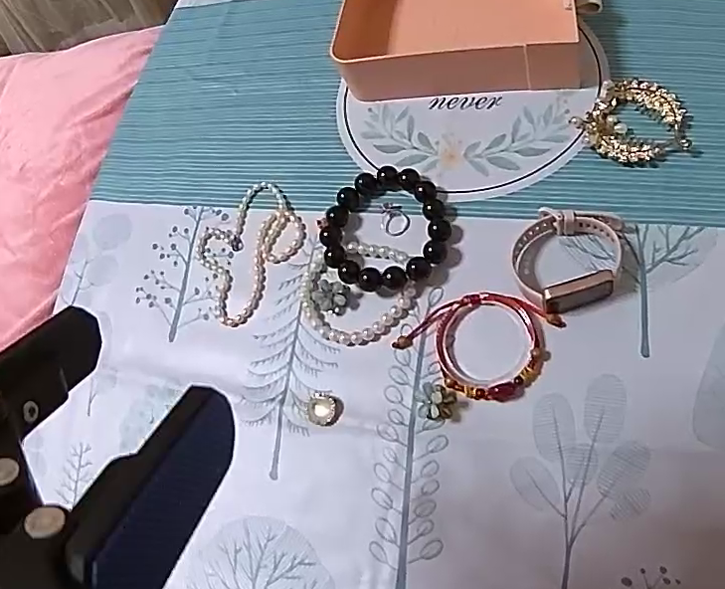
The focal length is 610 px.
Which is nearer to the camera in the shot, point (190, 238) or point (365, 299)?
point (365, 299)

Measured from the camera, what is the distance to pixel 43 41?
5.197ft

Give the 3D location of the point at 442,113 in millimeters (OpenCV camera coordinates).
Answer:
(55, -129, 422)

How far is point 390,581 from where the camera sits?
0.32 metres

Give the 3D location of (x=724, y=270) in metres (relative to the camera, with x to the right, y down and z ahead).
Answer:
(0.213, -0.010, 0.317)

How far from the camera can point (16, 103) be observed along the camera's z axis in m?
0.85

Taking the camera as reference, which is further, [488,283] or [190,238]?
[190,238]

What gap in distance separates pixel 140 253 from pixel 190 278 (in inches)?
2.36

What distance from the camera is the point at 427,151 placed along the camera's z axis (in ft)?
1.36

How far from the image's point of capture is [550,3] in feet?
1.41

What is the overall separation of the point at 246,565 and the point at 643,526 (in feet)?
0.77

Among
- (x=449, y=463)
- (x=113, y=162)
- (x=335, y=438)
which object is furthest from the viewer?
(x=113, y=162)

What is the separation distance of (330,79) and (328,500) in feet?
1.04

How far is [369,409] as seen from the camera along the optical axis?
361 mm

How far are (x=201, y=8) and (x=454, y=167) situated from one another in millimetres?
352

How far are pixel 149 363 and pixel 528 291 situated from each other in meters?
0.27

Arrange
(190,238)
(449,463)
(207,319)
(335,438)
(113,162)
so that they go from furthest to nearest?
1. (113,162)
2. (190,238)
3. (207,319)
4. (335,438)
5. (449,463)

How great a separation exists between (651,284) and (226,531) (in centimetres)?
30.4

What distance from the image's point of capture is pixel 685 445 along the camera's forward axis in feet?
0.96

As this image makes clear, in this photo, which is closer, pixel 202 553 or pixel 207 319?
pixel 202 553

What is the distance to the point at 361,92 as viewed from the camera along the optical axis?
0.44 metres

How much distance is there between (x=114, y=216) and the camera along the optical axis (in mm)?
491

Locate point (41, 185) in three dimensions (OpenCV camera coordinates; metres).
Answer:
(-0.446, -0.130, 0.743)
